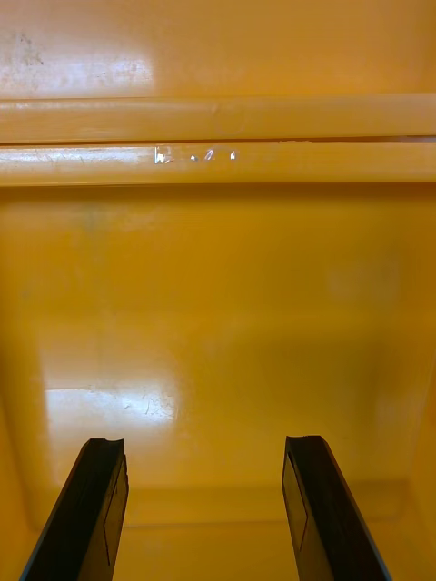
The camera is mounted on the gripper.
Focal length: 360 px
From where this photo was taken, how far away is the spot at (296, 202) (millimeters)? 206 mm
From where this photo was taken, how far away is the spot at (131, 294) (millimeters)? 223 mm
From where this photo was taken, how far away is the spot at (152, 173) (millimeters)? 141 mm
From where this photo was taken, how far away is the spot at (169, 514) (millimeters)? 282 mm
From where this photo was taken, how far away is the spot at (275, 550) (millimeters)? 271 mm
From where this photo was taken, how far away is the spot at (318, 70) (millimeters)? 186 mm
